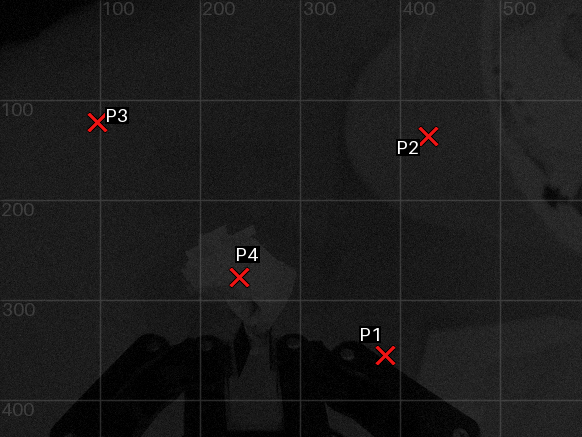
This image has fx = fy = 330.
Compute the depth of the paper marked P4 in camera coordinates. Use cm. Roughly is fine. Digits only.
12
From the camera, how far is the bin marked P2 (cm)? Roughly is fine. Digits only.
13
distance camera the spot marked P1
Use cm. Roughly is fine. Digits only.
24
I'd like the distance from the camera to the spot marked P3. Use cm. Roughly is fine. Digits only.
18
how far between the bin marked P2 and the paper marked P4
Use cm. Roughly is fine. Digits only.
10
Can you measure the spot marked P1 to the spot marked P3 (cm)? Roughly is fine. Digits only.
27
